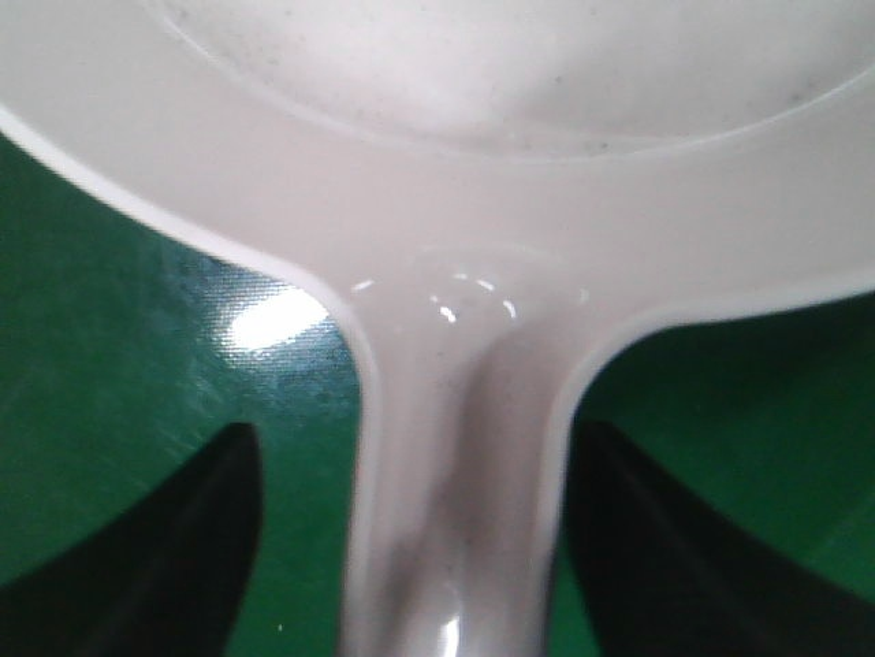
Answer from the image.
(1) What is the fingertip distance to the handle at (458, 520) (mm)?
Solution: ~23 millimeters
